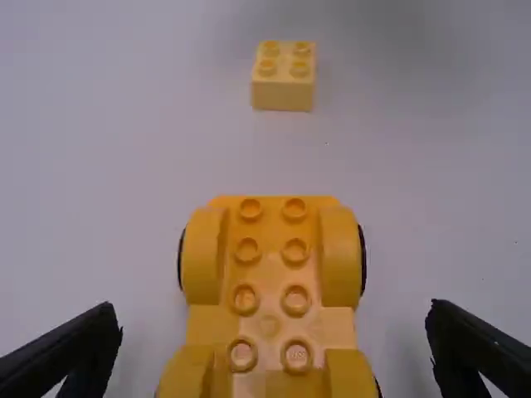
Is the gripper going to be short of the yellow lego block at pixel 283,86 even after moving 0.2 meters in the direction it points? No.
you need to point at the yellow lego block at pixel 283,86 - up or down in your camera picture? Up.
